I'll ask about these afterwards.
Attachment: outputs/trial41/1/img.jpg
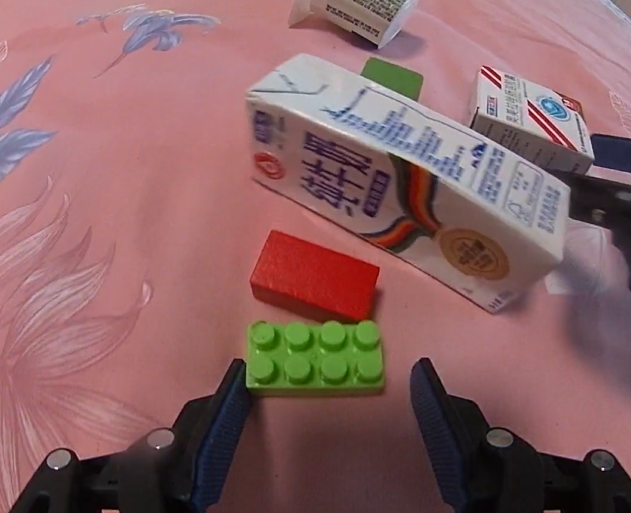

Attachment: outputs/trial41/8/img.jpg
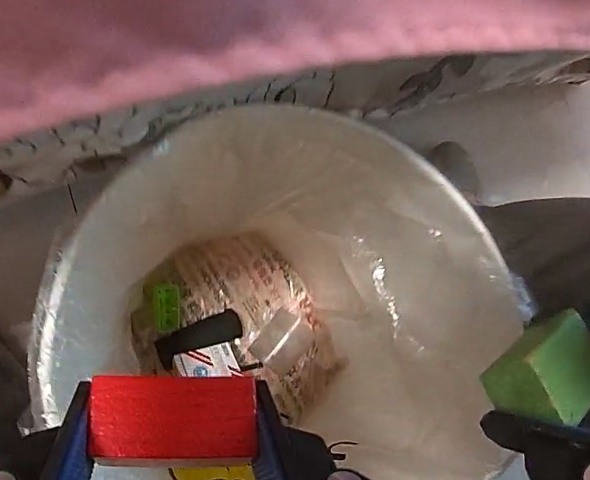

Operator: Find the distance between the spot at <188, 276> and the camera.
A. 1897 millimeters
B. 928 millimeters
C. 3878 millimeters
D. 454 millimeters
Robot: D
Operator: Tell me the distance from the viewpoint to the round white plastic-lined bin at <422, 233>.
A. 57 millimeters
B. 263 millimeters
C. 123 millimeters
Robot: B
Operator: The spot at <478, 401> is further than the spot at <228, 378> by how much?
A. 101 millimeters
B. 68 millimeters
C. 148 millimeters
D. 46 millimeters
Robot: C
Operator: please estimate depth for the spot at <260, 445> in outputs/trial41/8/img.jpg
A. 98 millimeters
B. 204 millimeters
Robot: A
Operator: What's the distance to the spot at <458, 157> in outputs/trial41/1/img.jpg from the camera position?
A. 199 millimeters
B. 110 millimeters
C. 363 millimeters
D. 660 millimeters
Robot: B
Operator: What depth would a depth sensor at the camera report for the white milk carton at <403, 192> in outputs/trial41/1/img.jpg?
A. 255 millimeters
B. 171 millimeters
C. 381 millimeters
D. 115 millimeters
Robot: D
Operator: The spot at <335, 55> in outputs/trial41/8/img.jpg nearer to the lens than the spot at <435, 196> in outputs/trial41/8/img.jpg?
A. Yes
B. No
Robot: A
